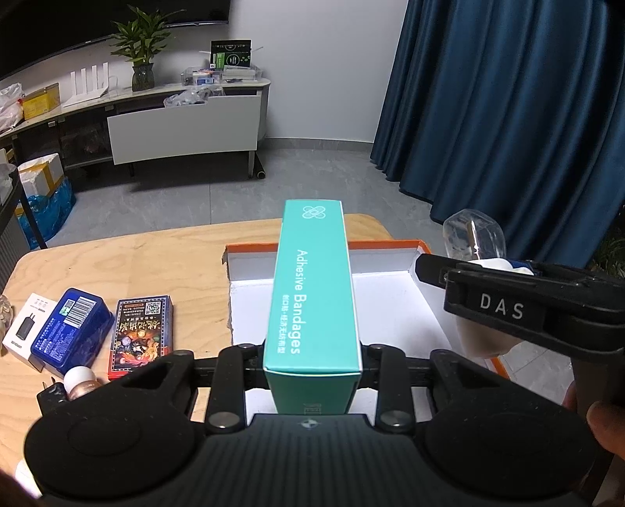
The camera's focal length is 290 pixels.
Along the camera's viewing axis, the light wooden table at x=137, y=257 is 31.0cm out.
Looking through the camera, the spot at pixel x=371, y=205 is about 123.3cm away.
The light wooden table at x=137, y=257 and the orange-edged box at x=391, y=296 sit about 30.3cm from each other.
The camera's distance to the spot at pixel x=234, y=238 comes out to 35.8cm.
